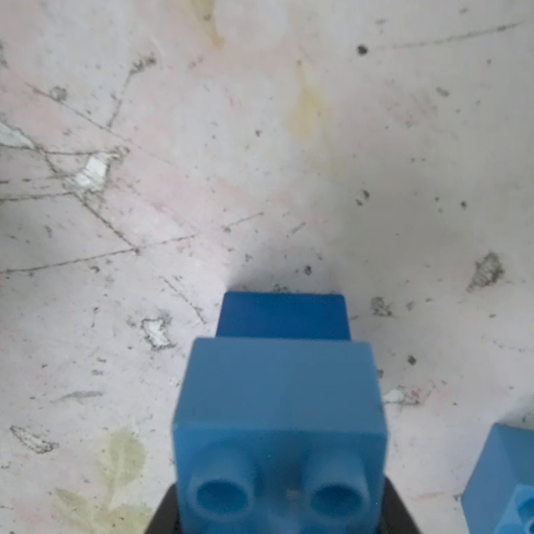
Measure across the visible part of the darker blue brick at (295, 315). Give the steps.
Actual span ≈ 3.1 cm
Endpoints: (220, 314), (347, 317)
Span in pixels = √((347 - 220)² + (317 - 314)²) = 127 px
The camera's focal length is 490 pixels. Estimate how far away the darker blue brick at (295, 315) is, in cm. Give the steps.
Depth = focal length · actual span / span in pixels = 490 · 3.1 / 127 = 12.0 cm
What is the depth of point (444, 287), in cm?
12.5
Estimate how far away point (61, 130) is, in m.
0.115
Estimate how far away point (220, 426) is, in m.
0.070
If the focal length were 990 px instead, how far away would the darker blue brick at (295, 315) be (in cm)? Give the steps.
Depth = focal length · actual span / span in pixels = 990 · 3.1 / 127 = 24.2 cm
